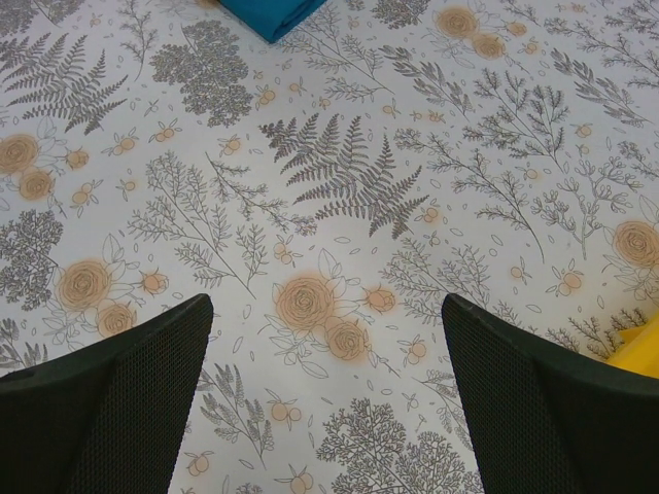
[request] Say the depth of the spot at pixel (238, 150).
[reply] Depth: 347mm.
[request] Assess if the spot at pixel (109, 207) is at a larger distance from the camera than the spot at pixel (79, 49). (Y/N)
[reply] N
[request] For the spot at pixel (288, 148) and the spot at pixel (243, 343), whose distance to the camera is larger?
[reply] The spot at pixel (288, 148) is more distant.
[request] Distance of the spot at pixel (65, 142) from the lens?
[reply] Around 353mm.
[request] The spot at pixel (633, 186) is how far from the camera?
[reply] Depth: 331mm.
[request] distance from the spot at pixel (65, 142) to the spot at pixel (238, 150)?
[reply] It comes to 155mm.
